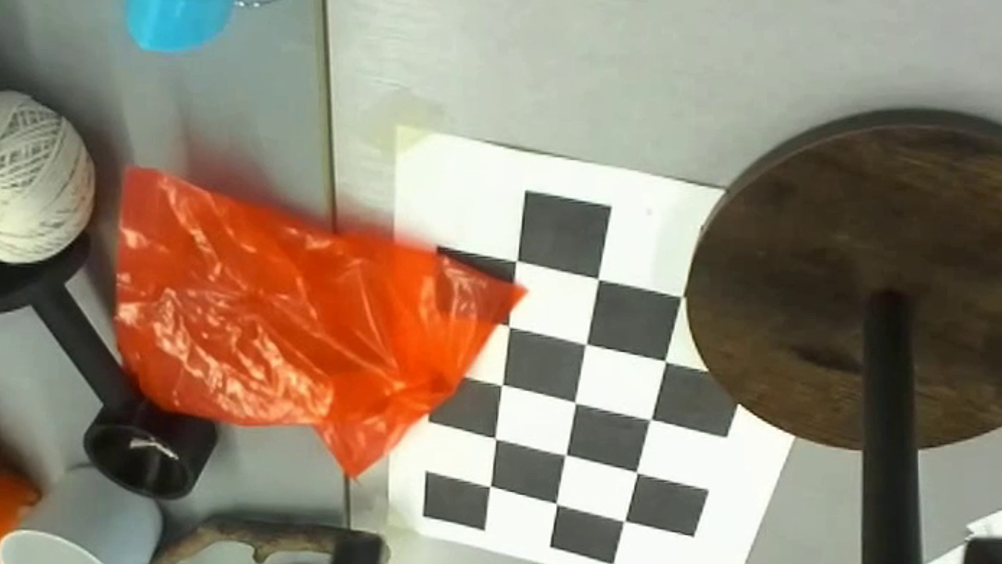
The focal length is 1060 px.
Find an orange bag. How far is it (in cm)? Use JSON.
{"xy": [293, 325], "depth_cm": 54.9}
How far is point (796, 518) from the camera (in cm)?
56.9
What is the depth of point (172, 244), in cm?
52.1
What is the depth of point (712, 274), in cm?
47.1
